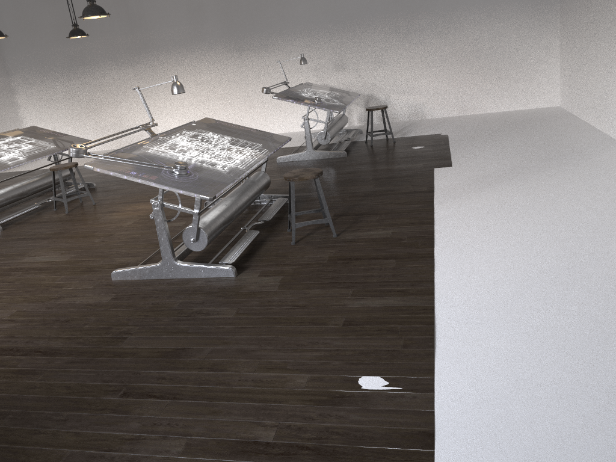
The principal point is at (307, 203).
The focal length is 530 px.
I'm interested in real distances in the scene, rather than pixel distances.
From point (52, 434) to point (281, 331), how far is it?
1.17m

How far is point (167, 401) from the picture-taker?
2.43 m

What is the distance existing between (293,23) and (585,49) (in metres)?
4.66

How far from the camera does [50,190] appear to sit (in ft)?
23.3

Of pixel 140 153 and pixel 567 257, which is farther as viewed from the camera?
pixel 140 153

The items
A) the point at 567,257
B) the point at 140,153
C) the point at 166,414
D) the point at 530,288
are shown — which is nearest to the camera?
the point at 166,414

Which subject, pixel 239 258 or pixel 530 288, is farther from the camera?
pixel 239 258

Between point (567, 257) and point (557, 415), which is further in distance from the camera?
point (567, 257)

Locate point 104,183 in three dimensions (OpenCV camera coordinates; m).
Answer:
(-2.88, -0.28, 7.54)

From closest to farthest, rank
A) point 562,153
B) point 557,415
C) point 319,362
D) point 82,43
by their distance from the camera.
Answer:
1. point 557,415
2. point 319,362
3. point 562,153
4. point 82,43

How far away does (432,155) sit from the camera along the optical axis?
651cm

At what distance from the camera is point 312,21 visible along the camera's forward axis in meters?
9.23

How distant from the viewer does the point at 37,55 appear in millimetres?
10583

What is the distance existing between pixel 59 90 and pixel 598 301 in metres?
10.6

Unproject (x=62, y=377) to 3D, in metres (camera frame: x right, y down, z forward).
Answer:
(-1.26, 0.90, 2.74)

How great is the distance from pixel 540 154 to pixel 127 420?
5.08m

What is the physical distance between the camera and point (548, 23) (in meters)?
8.45

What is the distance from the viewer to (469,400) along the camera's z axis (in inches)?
85.4

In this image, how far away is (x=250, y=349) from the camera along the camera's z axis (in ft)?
9.08

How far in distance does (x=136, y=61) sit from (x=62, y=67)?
5.31ft

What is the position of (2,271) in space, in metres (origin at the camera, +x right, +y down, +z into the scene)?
(-2.56, 0.57, 4.46)

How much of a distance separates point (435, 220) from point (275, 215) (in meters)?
1.50

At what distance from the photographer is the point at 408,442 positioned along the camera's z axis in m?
1.99
